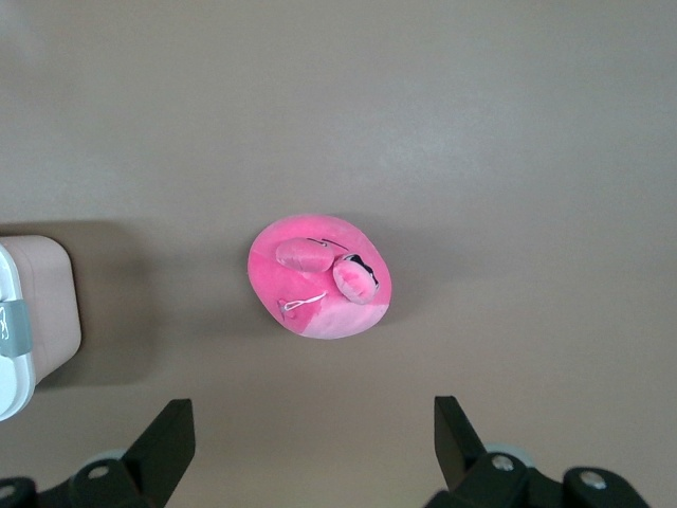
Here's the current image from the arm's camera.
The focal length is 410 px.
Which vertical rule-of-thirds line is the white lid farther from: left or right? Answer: right
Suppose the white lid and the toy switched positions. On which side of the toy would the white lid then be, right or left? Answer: right
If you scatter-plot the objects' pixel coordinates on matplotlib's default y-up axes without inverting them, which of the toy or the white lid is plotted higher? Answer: the white lid
